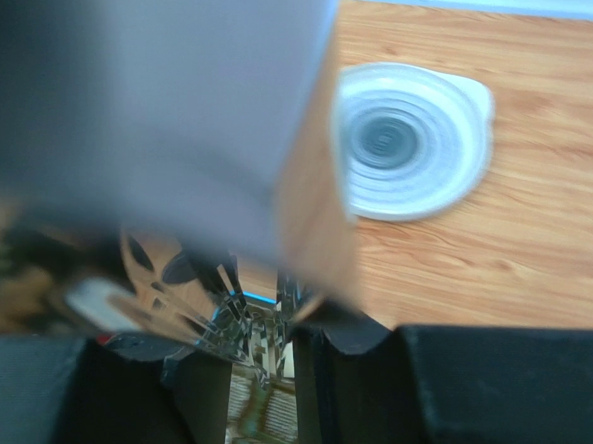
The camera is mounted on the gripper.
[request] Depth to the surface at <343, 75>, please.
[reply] Approximately 17.8 in.
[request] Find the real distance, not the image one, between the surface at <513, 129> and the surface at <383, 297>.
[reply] 9.0 in
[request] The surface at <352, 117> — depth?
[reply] Roughly 16.9 in.
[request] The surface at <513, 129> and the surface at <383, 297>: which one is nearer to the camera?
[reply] It looks like the surface at <383, 297> is nearer.
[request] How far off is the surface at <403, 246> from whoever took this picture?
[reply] 14.7 in, roughly.
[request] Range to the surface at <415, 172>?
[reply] Estimated at 15.6 in.
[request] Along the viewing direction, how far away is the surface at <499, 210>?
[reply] The camera is 15.2 in from the surface at <499, 210>.
